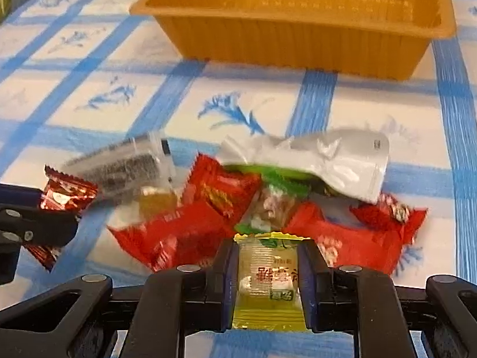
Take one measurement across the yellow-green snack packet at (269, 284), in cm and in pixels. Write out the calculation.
Physical size: about 3.1 cm
Edge pixels: (269, 329), (271, 232)
Apparent size = sqrt((271 - 269)^2 + (329 - 232)^2) = 97 px
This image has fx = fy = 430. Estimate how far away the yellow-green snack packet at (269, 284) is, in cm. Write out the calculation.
Depth = focal length * physical size / apparent size = 430 * 3.1 / 97 = 13.7 cm
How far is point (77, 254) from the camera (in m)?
0.235
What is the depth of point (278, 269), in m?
0.126
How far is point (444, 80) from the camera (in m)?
0.344
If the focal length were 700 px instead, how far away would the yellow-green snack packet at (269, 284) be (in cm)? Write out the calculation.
Depth = focal length * physical size / apparent size = 700 * 3.1 / 97 = 22.4 cm
